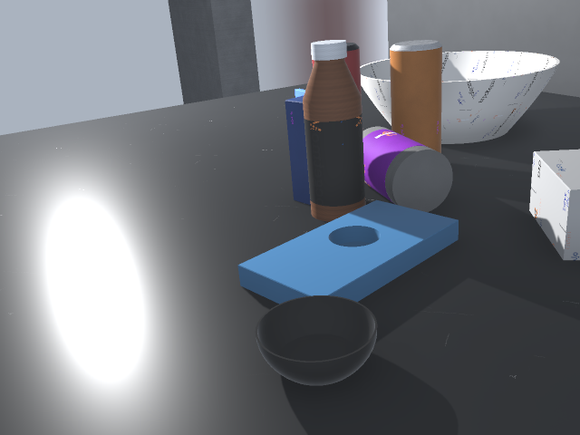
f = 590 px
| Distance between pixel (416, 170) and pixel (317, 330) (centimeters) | 21.0 |
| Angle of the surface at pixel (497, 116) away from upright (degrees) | 35 |
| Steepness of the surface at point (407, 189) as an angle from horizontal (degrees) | 90 |
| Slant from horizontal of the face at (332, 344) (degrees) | 0 |
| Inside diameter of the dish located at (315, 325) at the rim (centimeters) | 6.6 |
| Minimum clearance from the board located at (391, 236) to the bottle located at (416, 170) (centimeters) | 0.6 |
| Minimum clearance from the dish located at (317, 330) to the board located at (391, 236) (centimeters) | 0.6 |
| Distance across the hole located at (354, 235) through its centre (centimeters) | 4.0 |
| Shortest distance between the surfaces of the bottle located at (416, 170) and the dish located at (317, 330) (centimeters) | 18.1 |
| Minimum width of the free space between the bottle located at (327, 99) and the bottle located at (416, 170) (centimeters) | 1.0 |
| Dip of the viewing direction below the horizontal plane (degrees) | 22 |
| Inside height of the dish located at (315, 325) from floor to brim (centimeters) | 2.1 |
